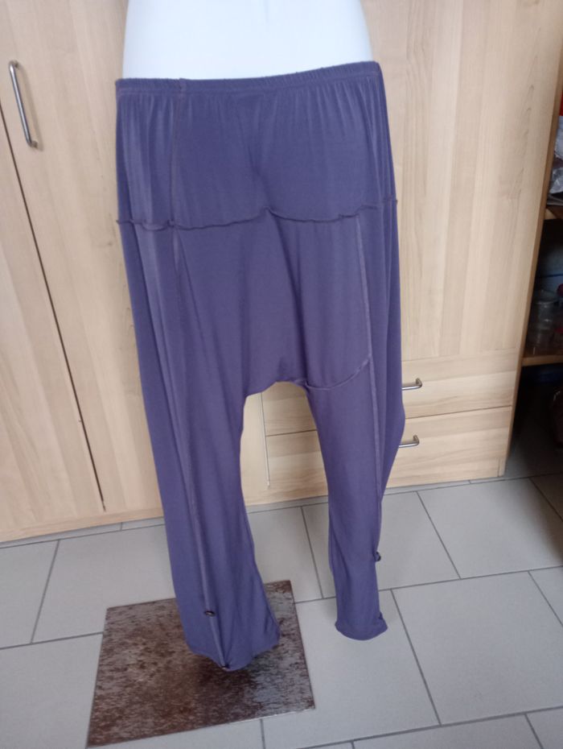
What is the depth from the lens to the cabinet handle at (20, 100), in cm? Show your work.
Edge pixels: (12, 60), (33, 149)
Actual span across the view ≈ 15.9 cm
Apparent span = √((33 − 12)² + (149 − 60)²) = 91 px
Focal length ≈ 610 px
Depth = focal length × actual span / apparent span = 610 × 15.9 / 91 = 106.6 cm
